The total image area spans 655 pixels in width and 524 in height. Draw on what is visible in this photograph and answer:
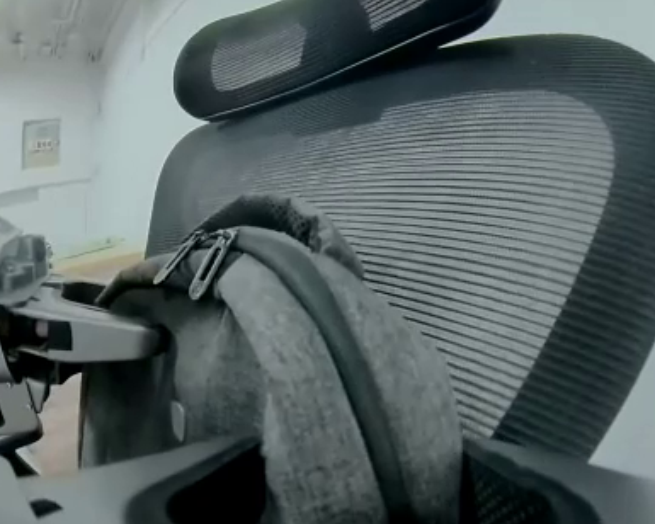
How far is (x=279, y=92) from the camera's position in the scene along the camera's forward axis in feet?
0.771

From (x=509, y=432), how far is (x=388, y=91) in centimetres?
22.4

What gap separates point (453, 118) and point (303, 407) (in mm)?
173

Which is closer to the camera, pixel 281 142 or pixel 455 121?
pixel 455 121

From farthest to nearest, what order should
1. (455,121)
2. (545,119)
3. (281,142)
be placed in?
1. (281,142)
2. (455,121)
3. (545,119)

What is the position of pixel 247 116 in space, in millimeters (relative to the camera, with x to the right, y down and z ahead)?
(-89, -163, 275)

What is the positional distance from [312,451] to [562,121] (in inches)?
7.62

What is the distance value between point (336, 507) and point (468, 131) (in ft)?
0.632

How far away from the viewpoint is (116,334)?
13.4 cm

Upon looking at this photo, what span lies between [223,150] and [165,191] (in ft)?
0.428

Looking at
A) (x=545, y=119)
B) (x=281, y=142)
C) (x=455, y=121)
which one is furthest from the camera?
(x=281, y=142)

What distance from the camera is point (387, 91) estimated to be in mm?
177

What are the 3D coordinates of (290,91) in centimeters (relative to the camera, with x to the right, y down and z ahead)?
(-3.6, -16.0, 22.8)

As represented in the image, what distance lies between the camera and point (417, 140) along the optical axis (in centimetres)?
15.3

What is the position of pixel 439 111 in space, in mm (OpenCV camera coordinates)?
(67, -98, 148)

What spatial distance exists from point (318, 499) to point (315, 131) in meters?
0.239

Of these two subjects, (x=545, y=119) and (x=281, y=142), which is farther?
(x=281, y=142)

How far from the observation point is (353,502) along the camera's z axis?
0.212 feet

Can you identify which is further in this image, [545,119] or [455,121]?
[455,121]

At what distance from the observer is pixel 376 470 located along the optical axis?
7.0cm

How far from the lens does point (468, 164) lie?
128 mm

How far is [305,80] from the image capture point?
0.216m

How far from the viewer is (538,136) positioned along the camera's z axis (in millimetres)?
107
